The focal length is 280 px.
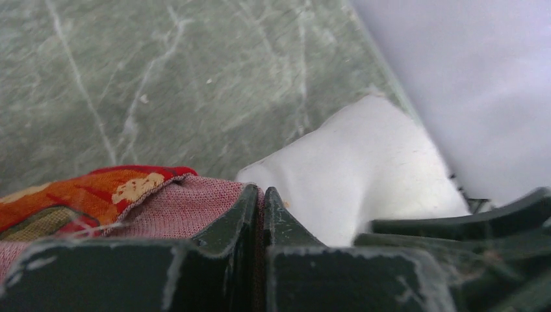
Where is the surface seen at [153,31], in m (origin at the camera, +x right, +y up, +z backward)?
(-0.139, 0.145, -0.319)

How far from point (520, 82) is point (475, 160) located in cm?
15.8

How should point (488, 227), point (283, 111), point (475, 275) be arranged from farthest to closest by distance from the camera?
point (283, 111), point (488, 227), point (475, 275)

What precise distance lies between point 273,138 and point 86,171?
0.680 feet

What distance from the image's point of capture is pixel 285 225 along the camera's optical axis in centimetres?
9.0

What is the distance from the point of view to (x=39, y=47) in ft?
0.894

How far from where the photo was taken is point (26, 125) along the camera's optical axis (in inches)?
10.23

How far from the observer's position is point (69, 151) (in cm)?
27.1

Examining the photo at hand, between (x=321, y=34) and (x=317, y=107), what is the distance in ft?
0.381

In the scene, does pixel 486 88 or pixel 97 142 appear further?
pixel 486 88

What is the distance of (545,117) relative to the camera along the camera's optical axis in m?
0.382

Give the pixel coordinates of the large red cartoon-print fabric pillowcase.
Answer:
(188,203)

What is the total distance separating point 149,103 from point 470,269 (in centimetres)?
31.5

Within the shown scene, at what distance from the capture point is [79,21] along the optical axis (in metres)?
0.290

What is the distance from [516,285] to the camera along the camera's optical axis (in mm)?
145

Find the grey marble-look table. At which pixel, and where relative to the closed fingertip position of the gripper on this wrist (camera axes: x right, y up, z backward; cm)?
[195,78], offset (-8.8, 11.2, -18.2)

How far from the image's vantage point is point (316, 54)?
0.410m

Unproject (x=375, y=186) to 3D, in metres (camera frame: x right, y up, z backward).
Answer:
(0.104, -0.030, -0.289)

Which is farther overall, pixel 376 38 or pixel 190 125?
pixel 376 38
